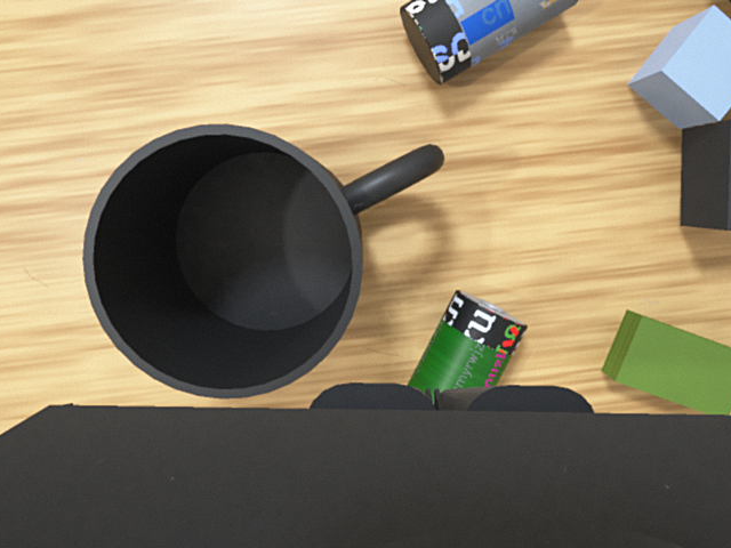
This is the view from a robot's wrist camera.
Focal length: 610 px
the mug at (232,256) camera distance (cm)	26
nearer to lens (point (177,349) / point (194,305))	point (177,349)
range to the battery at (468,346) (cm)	24
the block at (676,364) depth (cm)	25
